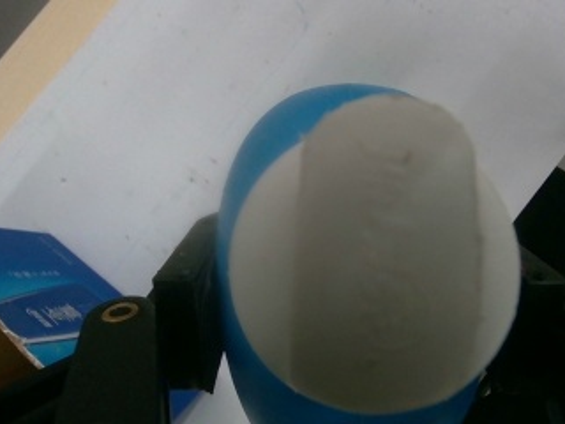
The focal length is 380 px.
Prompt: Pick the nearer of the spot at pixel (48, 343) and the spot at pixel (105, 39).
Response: The spot at pixel (48, 343).

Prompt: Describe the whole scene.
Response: A black gripper holds a rounded blue object with a white, roughly round top facing the camera. Beneath it is a white surface with small dark specks, and a strip of pale tan shows at the upper left. Part of a blue printed item is visible at the lower left.

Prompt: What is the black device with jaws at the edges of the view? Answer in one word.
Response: Gripper

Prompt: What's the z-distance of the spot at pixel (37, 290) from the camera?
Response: 32.2 cm.

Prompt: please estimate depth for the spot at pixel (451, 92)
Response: 40.2 cm.

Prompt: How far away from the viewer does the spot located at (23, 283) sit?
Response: 31.9 cm.

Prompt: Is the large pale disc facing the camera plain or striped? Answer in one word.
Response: Plain

